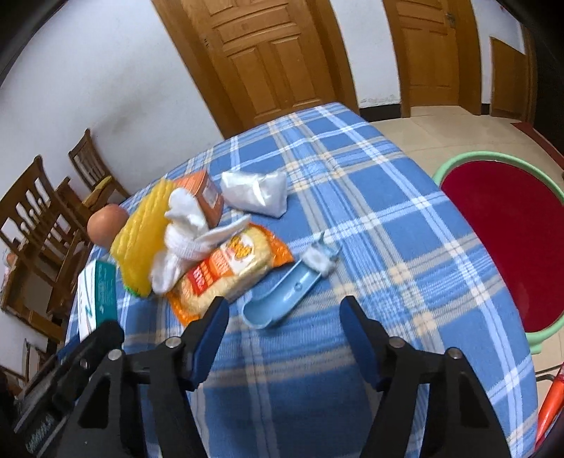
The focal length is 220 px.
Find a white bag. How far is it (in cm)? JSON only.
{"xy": [255, 193], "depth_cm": 17.7}
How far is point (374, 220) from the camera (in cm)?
15.2
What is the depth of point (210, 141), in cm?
138.5
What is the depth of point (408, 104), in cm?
116.1
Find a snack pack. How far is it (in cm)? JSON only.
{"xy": [235, 266], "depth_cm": 14.2}
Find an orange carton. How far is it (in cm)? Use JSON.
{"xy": [198, 183], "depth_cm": 18.5}
